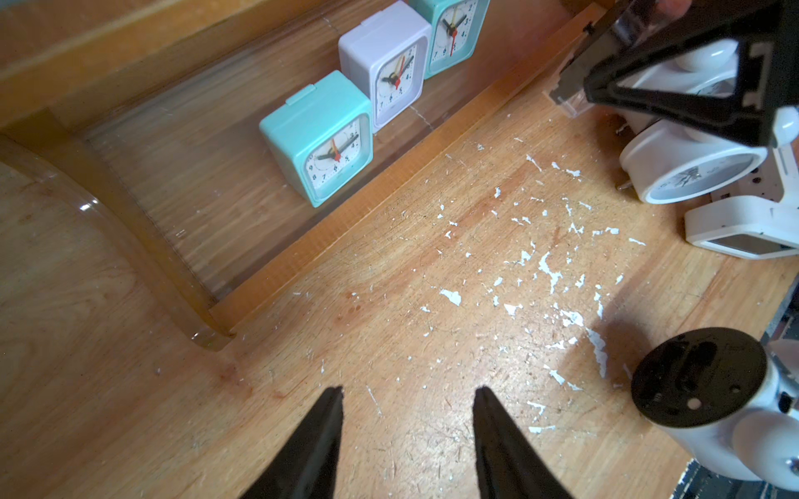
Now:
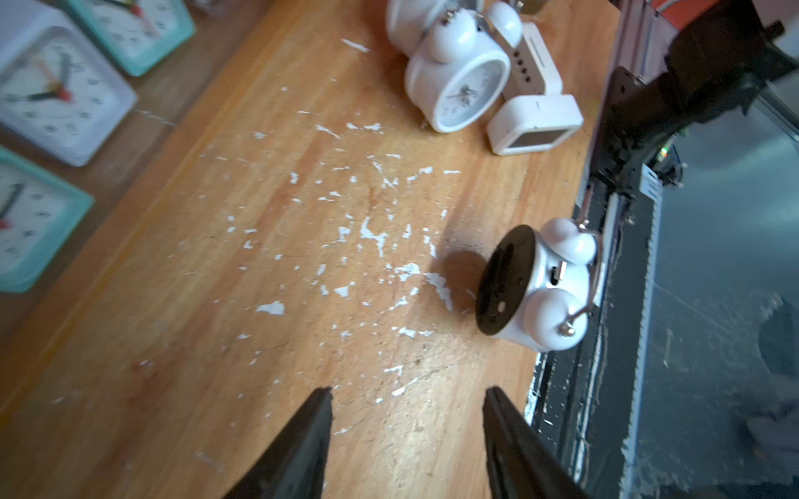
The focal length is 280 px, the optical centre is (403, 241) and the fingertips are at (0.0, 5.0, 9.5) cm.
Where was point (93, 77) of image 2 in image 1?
[410, 74]
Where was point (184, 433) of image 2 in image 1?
[364, 366]
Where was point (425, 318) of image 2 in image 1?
[576, 372]
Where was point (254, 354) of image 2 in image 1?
[428, 328]
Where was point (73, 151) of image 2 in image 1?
[376, 121]
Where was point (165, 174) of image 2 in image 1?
[422, 157]
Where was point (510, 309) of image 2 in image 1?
[712, 412]
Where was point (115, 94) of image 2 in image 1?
[410, 89]
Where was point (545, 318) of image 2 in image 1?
[775, 445]
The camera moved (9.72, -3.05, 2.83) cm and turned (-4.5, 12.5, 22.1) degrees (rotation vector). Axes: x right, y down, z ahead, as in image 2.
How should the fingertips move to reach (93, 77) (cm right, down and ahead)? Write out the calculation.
Same point in image 1: (410, 74)
Lens distortion: small
Without the rotation = (410, 74) rotated by (4.5, -12.5, -22.1) degrees = (273, 58)
Disparity in x = 273 − 93 = 180 px
Pixels from centre = 273 − 403 = -130 px
Depth = (focal length × move right − pixels from centre × move ahead) / disparity = (280 × 9.72 − (-130) × 2.83) / 180 = (2721.6 − (-367.9)) / 180 = 3089.5 / 180 = 17.2 cm
Right of the camera ≈ -19.1 cm
Down from the camera ≈ -9.5 cm
From the fingertips = (right, down, depth) − fingertips = (-19.1, -9.5, 17.2) − (0.0, 5.0, 9.5) = (-19.1, -14.5, 7.7) cm
Would closing now pinch that exact spot? no
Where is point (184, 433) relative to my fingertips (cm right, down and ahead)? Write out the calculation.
Same point in image 1: (364, 366)
Lens distortion: small
Without the rotation = (364, 366) rotated by (4.5, -12.5, -22.1) degrees = (350, 362)
Disparity in x = 350 − 184 = 166 px
Pixels from centre = 350 − 403 = -53 px
Depth = (focal length × move right − pixels from centre × move ahead) / disparity = (280 × 9.72 − (-53) × 2.83) / 166 = (2721.6 − (-149.99)) / 166 = 2871.59 / 166 = 17.3 cm
Right of the camera ≈ -13.6 cm
Down from the camera ≈ 11.1 cm
From the fingertips = (right, down, depth) − fingertips = (-13.6, 11.1, 17.3) − (0.0, 5.0, 9.5) = (-13.6, 6.1, 7.8) cm
Would closing now pinch that exact spot? no
